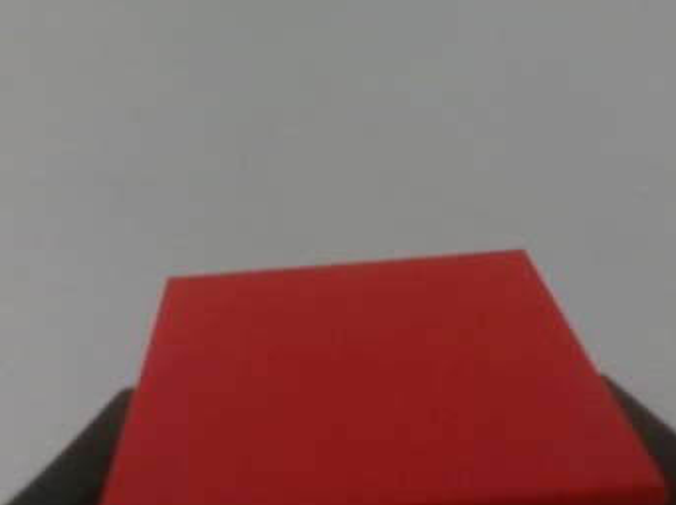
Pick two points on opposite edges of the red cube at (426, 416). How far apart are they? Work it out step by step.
Real size ≈ 5.7 cm
Opposite edges: (127, 416), (625, 416)
Apparent size = 625 − 127 = 498 px
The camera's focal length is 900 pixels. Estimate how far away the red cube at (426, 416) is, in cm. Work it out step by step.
Depth = focal length × real size / apparent size = 900 × 5.7 / 498 = 10.3 cm
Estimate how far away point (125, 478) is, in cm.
9.3
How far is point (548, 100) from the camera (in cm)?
24.5
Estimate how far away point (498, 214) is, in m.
0.247
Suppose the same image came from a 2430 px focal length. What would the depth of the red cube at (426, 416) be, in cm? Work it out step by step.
Depth = focal length × real size / apparent size = 2430 × 5.7 / 498 = 27.8 cm
